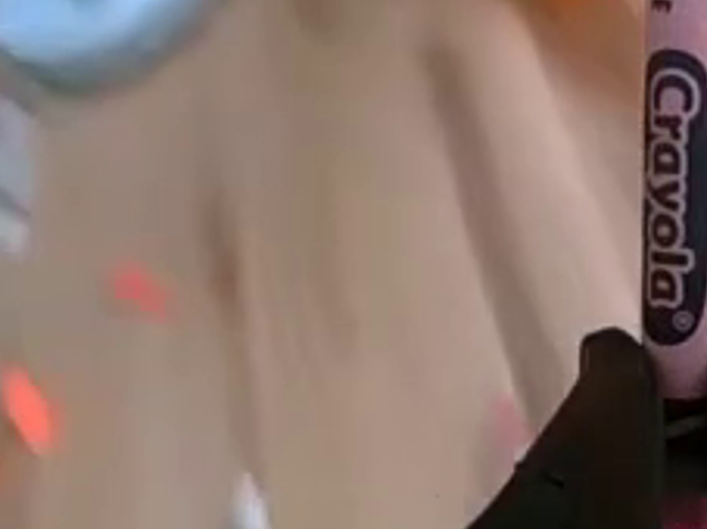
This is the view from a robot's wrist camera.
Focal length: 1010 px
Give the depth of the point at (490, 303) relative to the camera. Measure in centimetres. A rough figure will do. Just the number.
33
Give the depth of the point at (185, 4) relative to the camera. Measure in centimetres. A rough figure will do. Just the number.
48
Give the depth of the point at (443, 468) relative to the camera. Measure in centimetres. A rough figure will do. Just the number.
31
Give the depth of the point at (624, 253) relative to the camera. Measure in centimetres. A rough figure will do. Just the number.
31
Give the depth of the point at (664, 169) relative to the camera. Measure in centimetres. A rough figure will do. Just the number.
9
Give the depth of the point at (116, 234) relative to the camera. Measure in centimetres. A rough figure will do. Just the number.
44
